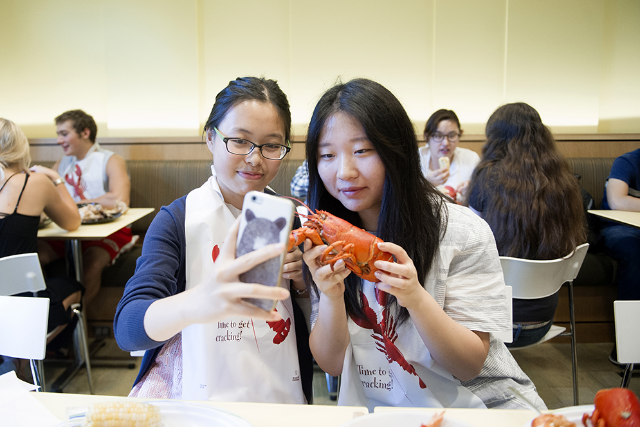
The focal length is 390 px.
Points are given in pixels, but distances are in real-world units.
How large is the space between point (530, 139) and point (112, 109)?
15.2ft

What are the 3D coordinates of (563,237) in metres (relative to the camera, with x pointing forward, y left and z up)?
(2.18, -1.36, -0.13)

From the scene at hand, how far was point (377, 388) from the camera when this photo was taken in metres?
1.26

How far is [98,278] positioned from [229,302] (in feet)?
10.7

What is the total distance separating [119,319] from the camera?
3.34 feet

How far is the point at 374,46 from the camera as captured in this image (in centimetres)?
480

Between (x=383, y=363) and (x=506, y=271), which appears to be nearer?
(x=383, y=363)

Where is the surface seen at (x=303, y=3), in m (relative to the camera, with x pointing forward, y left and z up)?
(4.68, 0.20, 2.51)

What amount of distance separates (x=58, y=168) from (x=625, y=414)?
5062 mm

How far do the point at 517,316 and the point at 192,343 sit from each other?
1795 mm

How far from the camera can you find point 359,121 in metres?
1.12

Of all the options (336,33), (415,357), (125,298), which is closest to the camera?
(125,298)

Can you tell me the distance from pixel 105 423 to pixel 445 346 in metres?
0.85

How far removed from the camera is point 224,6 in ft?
15.4

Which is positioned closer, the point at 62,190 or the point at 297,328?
the point at 297,328

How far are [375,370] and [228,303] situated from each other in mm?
730

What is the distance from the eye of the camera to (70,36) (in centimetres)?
480

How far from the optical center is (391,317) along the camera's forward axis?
1.27 metres

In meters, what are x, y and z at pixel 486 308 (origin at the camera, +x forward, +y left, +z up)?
(1.21, -0.52, -0.30)

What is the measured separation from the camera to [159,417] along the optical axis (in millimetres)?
828

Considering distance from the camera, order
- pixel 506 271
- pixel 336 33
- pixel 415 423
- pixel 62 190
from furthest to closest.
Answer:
1. pixel 336 33
2. pixel 62 190
3. pixel 506 271
4. pixel 415 423

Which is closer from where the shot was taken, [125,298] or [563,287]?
[125,298]

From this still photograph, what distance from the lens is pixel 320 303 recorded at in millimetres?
1230
